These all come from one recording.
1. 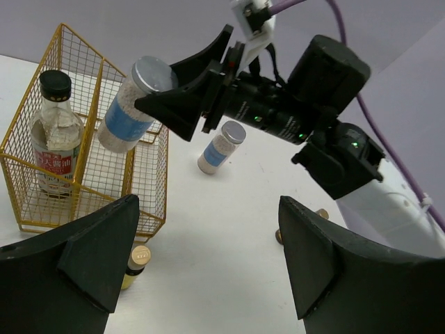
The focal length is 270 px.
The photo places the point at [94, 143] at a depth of 60 cm.
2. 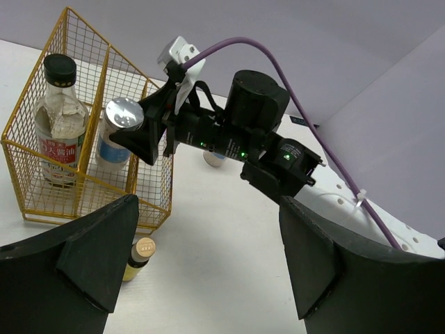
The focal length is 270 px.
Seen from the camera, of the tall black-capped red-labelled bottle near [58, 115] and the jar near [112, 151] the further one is the jar.
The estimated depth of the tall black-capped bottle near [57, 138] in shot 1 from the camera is 35 cm.
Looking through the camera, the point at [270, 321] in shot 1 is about 58 cm away.
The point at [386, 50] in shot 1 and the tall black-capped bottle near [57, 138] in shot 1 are 90 cm apart.
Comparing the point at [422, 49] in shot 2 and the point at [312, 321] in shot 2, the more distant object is the point at [422, 49] in shot 2.
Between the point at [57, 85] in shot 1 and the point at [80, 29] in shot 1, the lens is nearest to the point at [57, 85] in shot 1.
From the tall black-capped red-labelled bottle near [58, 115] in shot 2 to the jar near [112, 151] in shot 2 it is 13 cm.
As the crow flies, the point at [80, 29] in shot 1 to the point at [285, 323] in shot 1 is 79 cm.
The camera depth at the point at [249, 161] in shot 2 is 35 cm.
